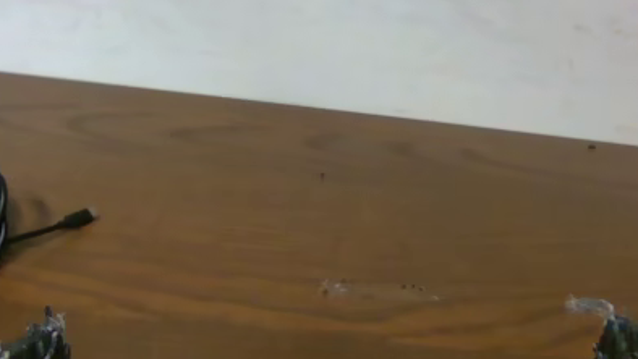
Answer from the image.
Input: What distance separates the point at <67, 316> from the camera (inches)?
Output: 12.1 in
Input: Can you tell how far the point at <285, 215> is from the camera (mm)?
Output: 420 mm
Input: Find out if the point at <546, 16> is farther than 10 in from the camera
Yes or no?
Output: Yes
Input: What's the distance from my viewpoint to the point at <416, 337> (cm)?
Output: 32.6 cm
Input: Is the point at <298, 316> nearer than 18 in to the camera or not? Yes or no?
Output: Yes
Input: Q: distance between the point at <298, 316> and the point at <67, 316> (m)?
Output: 0.137 m
